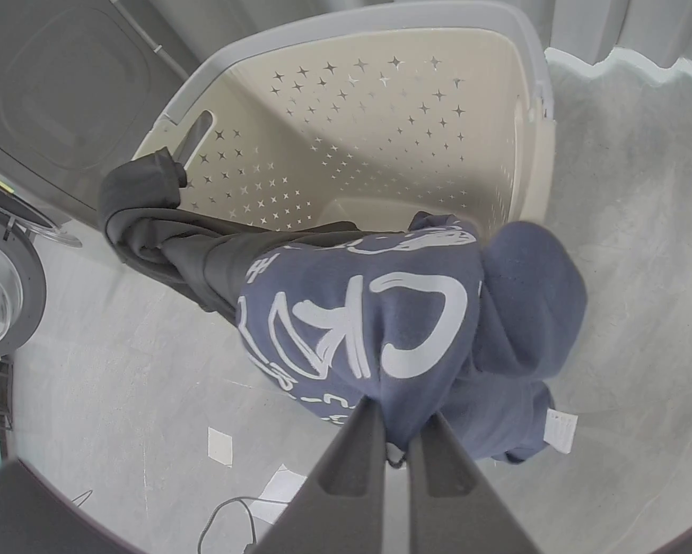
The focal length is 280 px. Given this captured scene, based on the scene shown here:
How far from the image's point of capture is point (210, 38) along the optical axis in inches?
21.42

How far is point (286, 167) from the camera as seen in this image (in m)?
0.440

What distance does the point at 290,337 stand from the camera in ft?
0.336

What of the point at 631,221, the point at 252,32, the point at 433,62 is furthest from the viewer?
the point at 252,32

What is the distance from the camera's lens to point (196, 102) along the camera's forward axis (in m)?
0.294

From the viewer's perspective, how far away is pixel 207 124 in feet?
1.078

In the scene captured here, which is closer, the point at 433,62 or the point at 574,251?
the point at 433,62

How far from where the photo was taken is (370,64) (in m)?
0.237

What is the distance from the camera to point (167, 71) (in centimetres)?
47.1

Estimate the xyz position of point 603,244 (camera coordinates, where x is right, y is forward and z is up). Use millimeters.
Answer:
(435, 343, 44)

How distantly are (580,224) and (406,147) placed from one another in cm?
34.0

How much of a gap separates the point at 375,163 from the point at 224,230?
0.261m

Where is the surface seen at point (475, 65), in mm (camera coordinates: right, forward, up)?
(110, 184, 187)

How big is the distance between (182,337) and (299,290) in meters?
0.696

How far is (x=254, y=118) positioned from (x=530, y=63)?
1.187ft

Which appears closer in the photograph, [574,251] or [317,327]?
[317,327]

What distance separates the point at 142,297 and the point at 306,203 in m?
0.654

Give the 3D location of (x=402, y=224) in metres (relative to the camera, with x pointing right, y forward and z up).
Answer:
(0.101, 0.487, 0.096)

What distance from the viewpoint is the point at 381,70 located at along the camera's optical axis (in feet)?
0.784

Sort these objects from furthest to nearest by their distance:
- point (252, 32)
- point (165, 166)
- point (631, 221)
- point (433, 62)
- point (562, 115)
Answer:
point (252, 32)
point (562, 115)
point (631, 221)
point (165, 166)
point (433, 62)

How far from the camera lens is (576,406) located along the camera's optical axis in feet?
1.007

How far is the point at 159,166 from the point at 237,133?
5.38 inches
